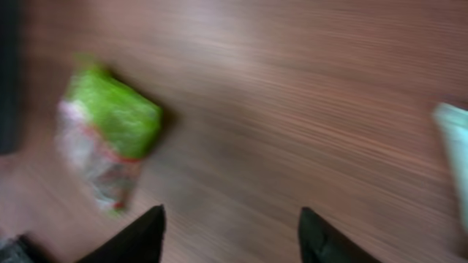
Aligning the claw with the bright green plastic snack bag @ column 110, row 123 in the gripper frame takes 13.9 centimeters to the left and 3.3 centimeters down.
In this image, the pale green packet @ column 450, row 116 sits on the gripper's right.
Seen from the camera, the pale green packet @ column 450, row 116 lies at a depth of 15.4 centimeters.
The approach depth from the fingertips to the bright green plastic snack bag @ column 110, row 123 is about 17.5 centimeters.
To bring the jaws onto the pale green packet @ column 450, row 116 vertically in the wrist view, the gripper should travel 1.6 centimeters up.
